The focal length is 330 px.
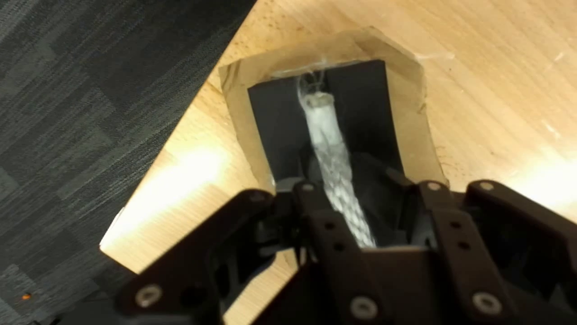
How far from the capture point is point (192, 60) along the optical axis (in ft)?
3.559

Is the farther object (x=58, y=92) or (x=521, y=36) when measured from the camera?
(x=58, y=92)

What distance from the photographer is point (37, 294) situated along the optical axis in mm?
1537

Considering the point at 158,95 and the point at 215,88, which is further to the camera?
the point at 158,95

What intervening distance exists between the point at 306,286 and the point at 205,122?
7.26 inches

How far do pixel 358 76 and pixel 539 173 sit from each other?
17.7 cm

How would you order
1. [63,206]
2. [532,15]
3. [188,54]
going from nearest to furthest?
[532,15], [188,54], [63,206]

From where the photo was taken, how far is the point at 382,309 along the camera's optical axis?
0.222 feet

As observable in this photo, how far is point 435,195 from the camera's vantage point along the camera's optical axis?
0.115 m

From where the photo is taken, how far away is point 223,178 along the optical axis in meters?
0.246

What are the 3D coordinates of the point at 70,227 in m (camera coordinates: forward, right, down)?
(1.382, -0.910, 0.267)

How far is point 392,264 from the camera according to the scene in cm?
9.0

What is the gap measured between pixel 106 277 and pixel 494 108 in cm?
161.6

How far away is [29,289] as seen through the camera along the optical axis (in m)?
1.533

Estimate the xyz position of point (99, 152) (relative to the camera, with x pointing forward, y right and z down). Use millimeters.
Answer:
(1253, -717, -43)

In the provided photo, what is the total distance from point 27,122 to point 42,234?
0.488 metres

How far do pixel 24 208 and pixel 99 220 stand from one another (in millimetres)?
363

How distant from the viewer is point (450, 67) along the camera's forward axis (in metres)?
0.241

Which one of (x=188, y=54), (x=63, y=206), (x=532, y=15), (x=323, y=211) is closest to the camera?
(x=323, y=211)

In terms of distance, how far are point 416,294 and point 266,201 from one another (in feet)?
0.184

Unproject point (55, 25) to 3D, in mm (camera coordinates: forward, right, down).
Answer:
(1157, -816, -483)

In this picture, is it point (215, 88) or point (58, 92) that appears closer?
point (215, 88)

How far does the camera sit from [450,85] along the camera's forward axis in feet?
0.803
